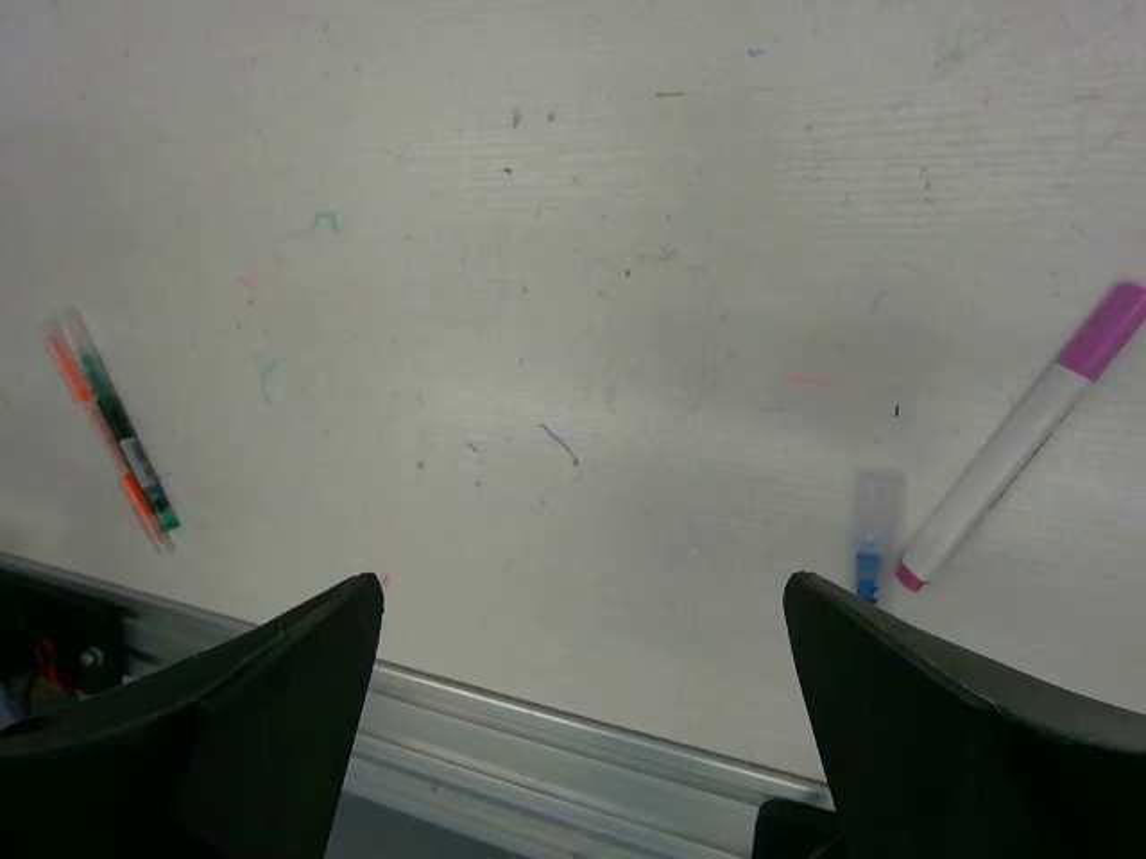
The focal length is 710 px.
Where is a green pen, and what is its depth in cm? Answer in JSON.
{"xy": [68, 321], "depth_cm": 40.6}
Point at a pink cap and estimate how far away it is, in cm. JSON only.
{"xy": [1120, 314], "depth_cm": 21.7}
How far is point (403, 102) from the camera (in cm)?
29.3
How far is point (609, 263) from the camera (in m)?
0.28
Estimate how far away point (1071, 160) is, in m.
0.21
